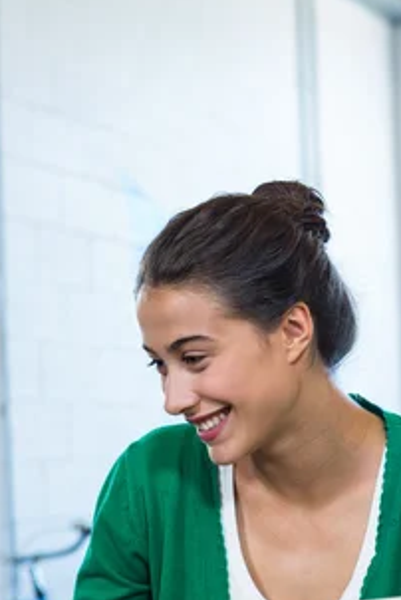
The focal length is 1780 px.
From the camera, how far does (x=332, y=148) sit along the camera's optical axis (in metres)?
8.00

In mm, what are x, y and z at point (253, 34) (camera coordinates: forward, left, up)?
(7279, -214, 1069)

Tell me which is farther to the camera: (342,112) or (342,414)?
(342,112)

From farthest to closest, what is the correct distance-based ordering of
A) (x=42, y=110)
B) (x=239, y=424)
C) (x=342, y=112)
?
(x=342, y=112)
(x=42, y=110)
(x=239, y=424)

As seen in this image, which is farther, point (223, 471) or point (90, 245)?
point (90, 245)

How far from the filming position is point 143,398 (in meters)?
6.17

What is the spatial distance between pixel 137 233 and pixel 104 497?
165 inches

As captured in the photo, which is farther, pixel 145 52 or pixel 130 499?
pixel 145 52

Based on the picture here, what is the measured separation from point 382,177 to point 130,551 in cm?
674

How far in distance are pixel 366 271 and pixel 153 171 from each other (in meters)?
2.09

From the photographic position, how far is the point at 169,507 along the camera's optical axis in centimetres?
199

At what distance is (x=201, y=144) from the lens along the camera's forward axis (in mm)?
6725

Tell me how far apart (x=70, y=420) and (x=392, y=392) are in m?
3.02

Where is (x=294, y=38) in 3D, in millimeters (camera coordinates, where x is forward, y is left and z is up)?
(7668, -403, 1111)

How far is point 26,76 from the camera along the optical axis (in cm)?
561

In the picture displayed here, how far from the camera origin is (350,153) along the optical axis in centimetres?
820

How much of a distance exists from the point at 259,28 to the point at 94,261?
184cm

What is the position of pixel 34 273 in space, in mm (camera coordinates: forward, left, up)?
(5559, 514, 82)

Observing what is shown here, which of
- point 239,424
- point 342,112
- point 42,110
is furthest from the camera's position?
point 342,112

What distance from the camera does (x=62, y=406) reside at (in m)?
5.64

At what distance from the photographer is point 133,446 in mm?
2057

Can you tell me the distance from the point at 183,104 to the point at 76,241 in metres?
1.03

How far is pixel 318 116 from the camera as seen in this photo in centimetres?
784
